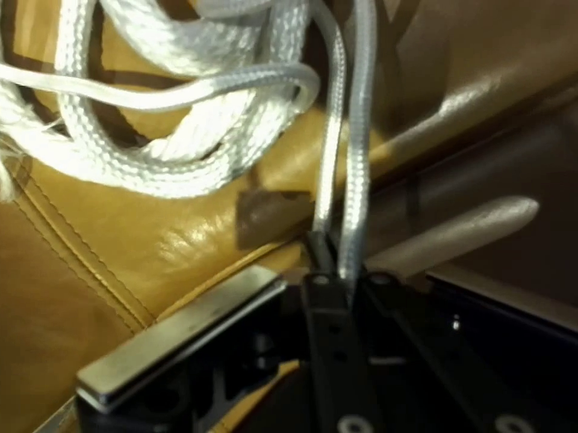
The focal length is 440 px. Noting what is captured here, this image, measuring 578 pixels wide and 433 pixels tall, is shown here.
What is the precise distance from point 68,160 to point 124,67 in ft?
0.16

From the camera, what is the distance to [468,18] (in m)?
0.18

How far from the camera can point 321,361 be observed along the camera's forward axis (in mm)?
88

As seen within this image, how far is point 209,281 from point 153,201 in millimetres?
52

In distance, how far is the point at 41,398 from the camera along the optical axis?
0.18 meters

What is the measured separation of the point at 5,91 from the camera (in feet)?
0.60

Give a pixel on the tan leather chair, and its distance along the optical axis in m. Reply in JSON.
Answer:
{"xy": [64, 313], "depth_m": 0.197}

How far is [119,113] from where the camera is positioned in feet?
0.63

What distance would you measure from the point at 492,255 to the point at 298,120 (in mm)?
108

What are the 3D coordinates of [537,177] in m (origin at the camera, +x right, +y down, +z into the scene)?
(0.105, -0.017, 0.198)

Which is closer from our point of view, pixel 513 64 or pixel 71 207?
pixel 513 64

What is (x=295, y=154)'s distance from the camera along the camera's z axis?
0.20 m

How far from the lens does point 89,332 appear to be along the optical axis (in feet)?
0.66

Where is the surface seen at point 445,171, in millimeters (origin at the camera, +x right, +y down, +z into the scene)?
(69, -20, 203)

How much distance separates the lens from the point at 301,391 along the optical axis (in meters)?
0.09

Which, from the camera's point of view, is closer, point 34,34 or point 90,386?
point 90,386

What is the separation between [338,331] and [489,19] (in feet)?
0.48
